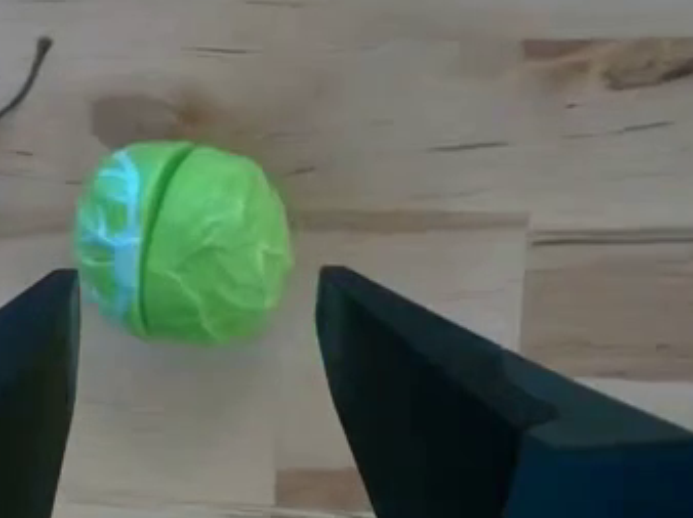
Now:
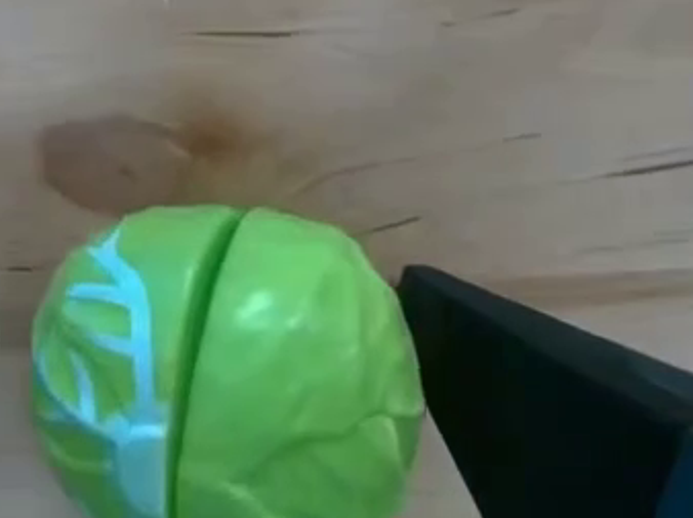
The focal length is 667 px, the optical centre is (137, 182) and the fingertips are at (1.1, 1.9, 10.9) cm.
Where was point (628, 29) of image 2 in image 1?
[438, 62]
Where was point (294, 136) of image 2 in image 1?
[242, 112]
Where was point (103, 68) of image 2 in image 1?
[131, 65]
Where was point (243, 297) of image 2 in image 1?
[186, 182]
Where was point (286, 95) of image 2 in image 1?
[238, 87]
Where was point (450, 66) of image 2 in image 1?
[333, 77]
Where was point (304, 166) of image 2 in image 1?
[248, 132]
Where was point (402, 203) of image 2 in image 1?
[307, 158]
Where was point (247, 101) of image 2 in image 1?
[216, 89]
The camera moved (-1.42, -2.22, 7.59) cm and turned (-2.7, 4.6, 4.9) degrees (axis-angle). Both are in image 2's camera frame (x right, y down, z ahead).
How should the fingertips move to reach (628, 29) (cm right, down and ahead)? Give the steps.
Match in image 1: (438, 62)
Lens distortion: small
With the camera's turn undone = (438, 62) rotated by (2.7, -4.6, -4.9) degrees = (366, 11)
Parallax in x = 366 - 628 = -262 px
Pixels from centre = 366 - 137 = 229 px
Depth = (focal length * move right - pixels from centre * move ahead) / parallax = (667 * (-1.42) - 229 * 7.59) / (-262) = (-947.14 - 1738.11) / (-262) = -2685.25 / (-262) = 10.2 cm
Right of the camera = (x - centre x) * depth / focal length = (628 - 137) * 10.2 / 667 = 7.5 cm
Down from the camera = (y - centre y) * depth / focal length = (29 - 182) * 10.2 / 667 = -2.3 cm
From the fingertips = (right, down, depth) - fingertips = (7.5, -2.3, 10.2) - (1.1, 1.9, 10.9) = (6.4, -4.2, -0.7) cm
Would closing now pinch that exact spot? no
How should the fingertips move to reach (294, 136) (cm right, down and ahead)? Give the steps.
Match in image 1: (242, 112)
Lens distortion: small
With the camera's turn undone = (242, 112) rotated by (2.7, -4.6, -4.9) degrees = (181, 74)
Parallax in x = 181 - 294 = -113 px
Pixels from centre = 181 - 137 = 44 px
Depth = (focal length * move right - pixels from centre * move ahead) / parallax = (667 * (-1.42) - 44 * 7.59) / (-113) = (-947.14 - 333.96) / (-113) = -1281.1 / (-113) = 11.3 cm
Right of the camera = (x - centre x) * depth / focal length = (294 - 137) * 11.3 / 667 = 2.7 cm
Down from the camera = (y - centre y) * depth / focal length = (136 - 182) * 11.3 / 667 = -0.8 cm
From the fingertips = (right, down, depth) - fingertips = (2.7, -0.8, 11.3) - (1.1, 1.9, 10.9) = (1.6, -2.7, 0.4) cm
Would closing now pinch that exact spot? no
